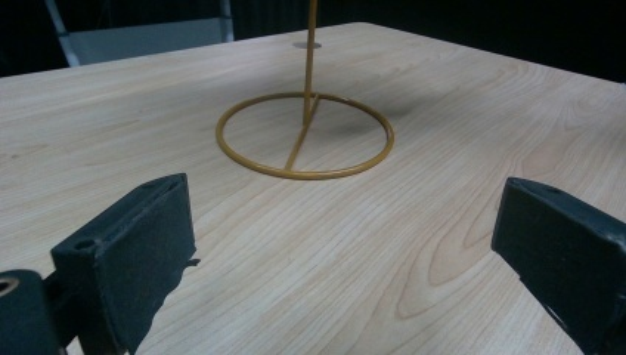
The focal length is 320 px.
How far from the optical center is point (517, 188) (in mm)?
80

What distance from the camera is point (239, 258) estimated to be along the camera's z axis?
176mm

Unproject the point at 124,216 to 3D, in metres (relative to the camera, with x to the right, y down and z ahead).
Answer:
(-0.039, 0.008, 0.067)

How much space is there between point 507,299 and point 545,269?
10.8cm

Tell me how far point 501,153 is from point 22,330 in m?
0.32

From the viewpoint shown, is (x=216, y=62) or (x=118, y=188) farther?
(x=216, y=62)

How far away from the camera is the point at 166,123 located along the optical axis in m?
0.30

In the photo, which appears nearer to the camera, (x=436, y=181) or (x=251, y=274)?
(x=251, y=274)

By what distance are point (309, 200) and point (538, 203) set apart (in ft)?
0.51

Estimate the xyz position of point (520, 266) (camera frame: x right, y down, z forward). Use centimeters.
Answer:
(5.3, 2.3, 8.2)

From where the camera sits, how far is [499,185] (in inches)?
9.53

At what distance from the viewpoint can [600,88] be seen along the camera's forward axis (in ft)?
1.45

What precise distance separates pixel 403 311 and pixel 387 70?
0.38 meters

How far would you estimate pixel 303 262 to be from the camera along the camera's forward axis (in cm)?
17.5

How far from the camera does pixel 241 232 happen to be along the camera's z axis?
0.19 m

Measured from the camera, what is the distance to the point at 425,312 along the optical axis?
6.06 inches

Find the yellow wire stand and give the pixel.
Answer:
(304, 135)
